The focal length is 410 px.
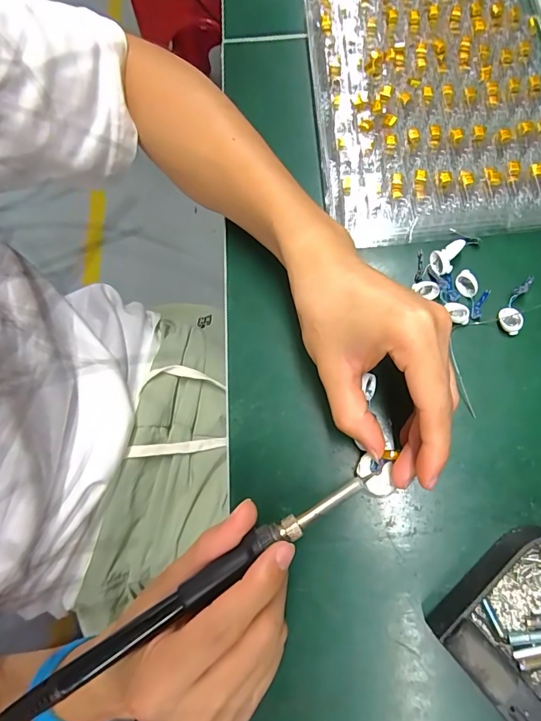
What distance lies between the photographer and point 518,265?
28.2cm

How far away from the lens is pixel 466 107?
0.305 metres

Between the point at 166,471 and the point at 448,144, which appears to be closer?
the point at 448,144

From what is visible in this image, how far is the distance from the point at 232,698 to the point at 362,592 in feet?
0.288

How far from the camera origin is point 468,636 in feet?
0.659

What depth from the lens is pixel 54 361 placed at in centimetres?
37.8

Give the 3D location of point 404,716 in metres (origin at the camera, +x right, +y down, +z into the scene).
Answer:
(0.080, 0.204, 0.229)

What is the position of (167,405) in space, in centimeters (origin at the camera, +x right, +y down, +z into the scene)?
(-10.2, 4.8, 48.6)

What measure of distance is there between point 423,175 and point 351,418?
0.645 feet

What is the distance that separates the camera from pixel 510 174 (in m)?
0.281

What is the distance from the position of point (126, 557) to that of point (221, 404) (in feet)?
0.577

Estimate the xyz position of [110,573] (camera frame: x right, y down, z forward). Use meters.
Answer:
(-0.142, 0.203, 0.436)

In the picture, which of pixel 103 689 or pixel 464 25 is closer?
pixel 103 689

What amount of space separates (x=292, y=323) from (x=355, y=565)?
0.168 metres

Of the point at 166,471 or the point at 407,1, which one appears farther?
the point at 166,471

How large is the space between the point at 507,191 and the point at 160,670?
0.359 metres

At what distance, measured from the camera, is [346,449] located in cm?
27.3

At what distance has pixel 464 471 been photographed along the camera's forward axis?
10.02 inches

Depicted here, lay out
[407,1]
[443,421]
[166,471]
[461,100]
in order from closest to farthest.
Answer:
1. [443,421]
2. [461,100]
3. [407,1]
4. [166,471]

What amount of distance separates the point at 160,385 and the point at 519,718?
0.413 metres

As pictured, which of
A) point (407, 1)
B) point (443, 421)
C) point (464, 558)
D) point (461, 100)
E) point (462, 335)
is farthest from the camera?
point (407, 1)

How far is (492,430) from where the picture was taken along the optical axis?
0.258m

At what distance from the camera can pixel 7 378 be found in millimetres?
341
